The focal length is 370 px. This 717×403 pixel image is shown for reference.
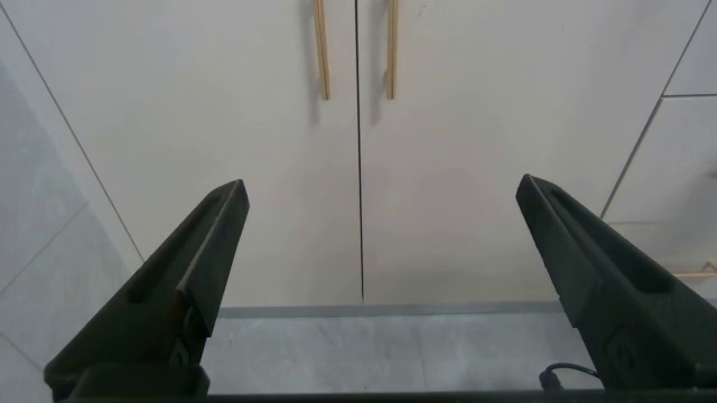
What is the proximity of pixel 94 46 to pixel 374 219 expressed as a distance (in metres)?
0.395

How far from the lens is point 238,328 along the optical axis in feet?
2.553

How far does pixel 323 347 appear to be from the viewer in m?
0.743

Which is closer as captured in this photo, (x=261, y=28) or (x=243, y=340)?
(x=261, y=28)

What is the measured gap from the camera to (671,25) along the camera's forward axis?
392 millimetres

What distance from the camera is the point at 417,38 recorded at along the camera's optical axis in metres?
0.394

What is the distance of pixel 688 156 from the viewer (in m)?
0.492

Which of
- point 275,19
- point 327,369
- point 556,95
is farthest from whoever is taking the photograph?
point 327,369

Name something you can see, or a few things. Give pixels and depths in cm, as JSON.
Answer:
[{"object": "cupboard doors", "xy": [359, 146], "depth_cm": 47.4}]

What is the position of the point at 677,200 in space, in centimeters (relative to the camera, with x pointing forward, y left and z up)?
(53.8, -47.2, 0.5)

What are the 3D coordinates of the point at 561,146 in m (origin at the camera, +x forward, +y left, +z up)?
(0.479, -0.267, 0.076)

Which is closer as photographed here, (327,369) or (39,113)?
(39,113)

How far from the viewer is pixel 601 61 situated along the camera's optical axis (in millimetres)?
413

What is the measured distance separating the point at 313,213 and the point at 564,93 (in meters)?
0.357

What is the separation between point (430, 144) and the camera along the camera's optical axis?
47.4 cm

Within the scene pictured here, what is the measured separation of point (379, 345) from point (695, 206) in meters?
0.575

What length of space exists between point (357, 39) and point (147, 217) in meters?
0.395

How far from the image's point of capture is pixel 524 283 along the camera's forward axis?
25.50 inches
